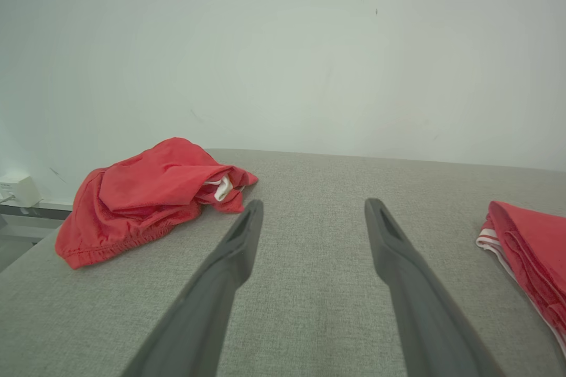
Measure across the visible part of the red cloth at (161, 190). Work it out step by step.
Physical span ≈ 18.2 cm
Opposite edges: (62, 226), (231, 166)
Apparent span = √((231 - 62)² + (226 - 166)²) = 179 px
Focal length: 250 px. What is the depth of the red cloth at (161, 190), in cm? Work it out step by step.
Depth = focal length × physical span / apparent span = 250 × 18.2 / 179 = 25.4 cm
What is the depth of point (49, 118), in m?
0.637
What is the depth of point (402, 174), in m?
0.395
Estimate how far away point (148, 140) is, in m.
0.649
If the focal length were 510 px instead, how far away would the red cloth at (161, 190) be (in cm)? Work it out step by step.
Depth = focal length × physical span / apparent span = 510 × 18.2 / 179 = 51.9 cm
